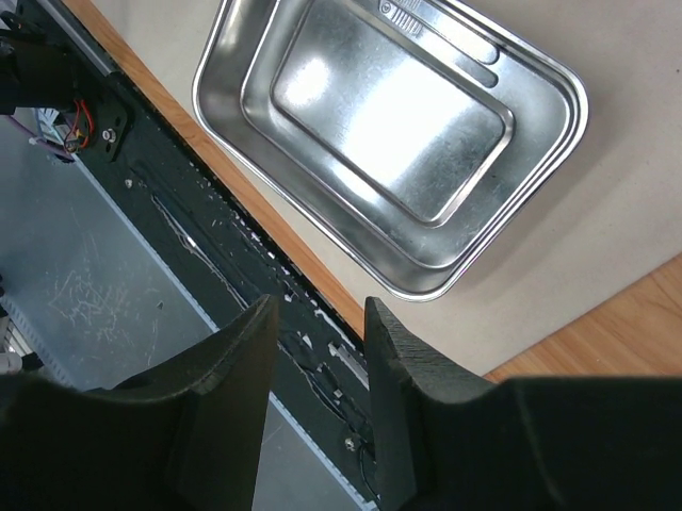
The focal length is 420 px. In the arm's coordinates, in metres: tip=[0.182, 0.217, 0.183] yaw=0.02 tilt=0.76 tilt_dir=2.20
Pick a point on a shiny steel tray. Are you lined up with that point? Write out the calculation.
Shiny steel tray: at (408, 122)
Where the gripper would land, going straight down: (441, 225)
Error right in the image ≈ -0.027 m
Error up in the image ≈ 0.070 m
Image right, in the arm's axes = (cos(yaw), sin(yaw)) = (cos(0.02), sin(0.02)) = (1.000, 0.020)
Image up, in the arm's axes = (-sin(yaw), cos(yaw)) = (-0.020, 1.000)
Move = error right · image right + error up · image up = -0.027 · (1.000, 0.020) + 0.070 · (-0.020, 1.000) = (-0.028, 0.069) m
Target = tip + move = (0.182, 0.217) + (-0.028, 0.069) = (0.154, 0.286) m
Distance to move = √((-0.028)² + 0.069²) = 0.074 m
Lined up (within 0.02 m)? 0.074 ≥ 0.02, so no
